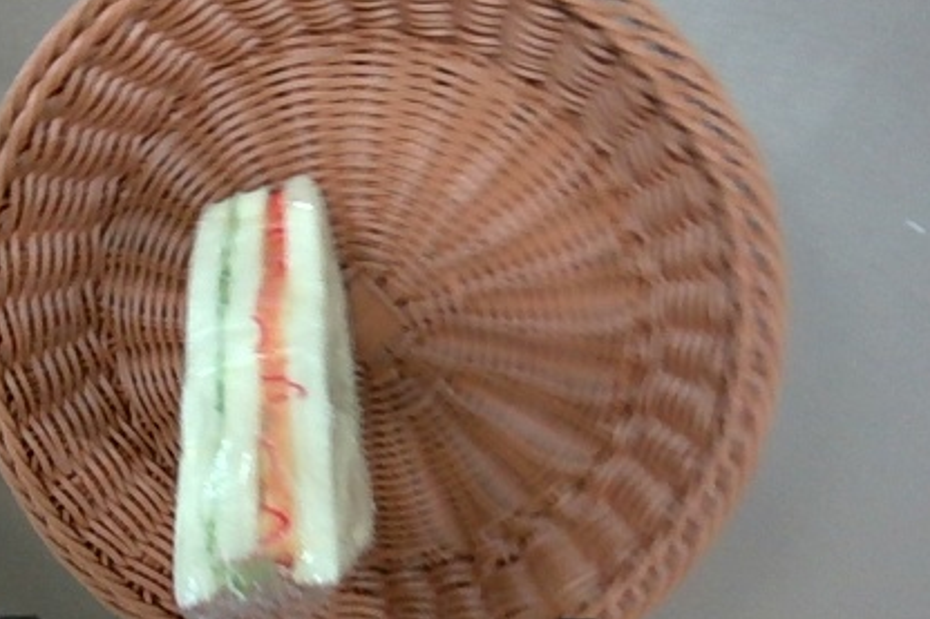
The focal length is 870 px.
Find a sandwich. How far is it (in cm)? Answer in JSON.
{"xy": [269, 405], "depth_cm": 27.5}
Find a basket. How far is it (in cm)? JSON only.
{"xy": [633, 231], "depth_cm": 32.3}
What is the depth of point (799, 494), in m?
0.352
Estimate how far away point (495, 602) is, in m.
0.345
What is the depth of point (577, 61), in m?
0.294
